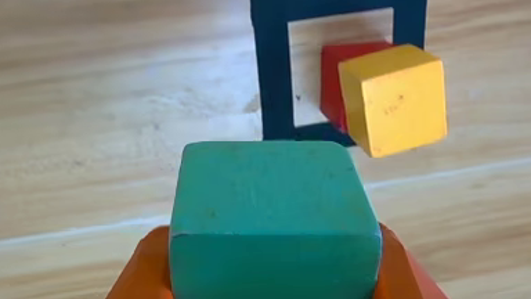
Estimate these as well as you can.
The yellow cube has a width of 4.6 centimeters.
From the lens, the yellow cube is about 25.0 centimeters away.
